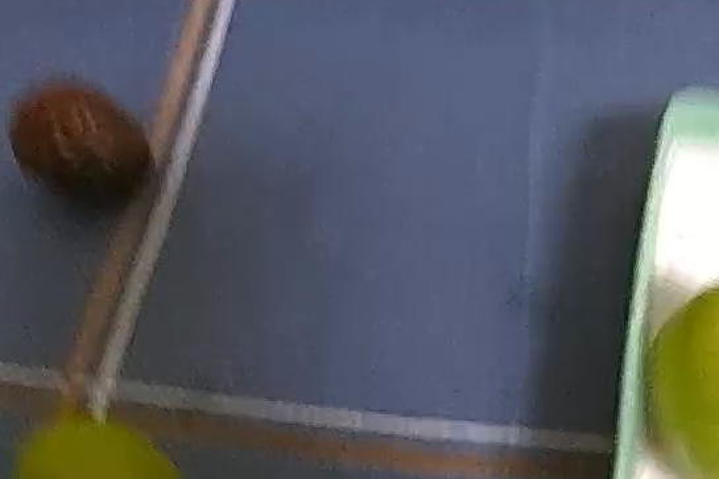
After the wrist spins the camera 180 degrees about its viewing axis, where does the dark fruit near (71, 136) appear, left or right?
Answer: right
If the robot was trying to centre the dark fruit near (71, 136), did its aim overshoot to the left?
Answer: no
